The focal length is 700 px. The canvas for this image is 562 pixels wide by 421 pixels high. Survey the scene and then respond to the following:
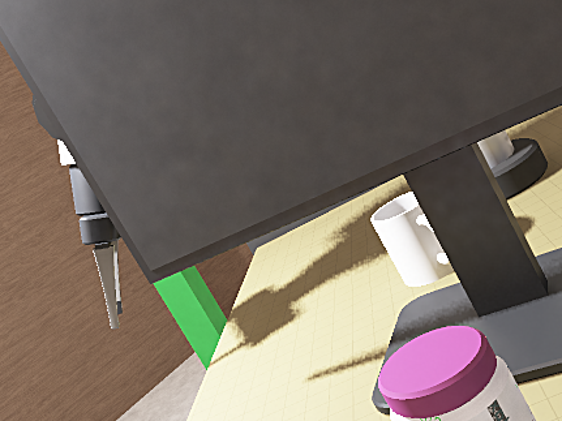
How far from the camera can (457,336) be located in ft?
1.167

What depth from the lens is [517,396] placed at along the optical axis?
33.9 centimetres

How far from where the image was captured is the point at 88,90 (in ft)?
1.908

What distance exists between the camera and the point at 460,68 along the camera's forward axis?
481 mm

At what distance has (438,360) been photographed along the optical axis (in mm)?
344
